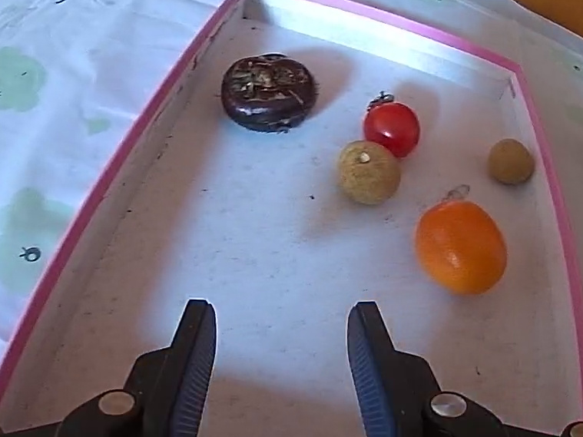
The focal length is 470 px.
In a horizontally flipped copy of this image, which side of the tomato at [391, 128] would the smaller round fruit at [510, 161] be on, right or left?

left

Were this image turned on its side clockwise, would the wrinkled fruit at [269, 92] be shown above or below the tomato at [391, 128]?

above

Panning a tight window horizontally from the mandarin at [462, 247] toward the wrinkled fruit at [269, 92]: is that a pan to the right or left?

left

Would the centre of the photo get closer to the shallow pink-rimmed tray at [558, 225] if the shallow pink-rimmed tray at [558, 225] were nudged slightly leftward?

yes

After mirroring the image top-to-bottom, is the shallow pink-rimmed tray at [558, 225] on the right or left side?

right

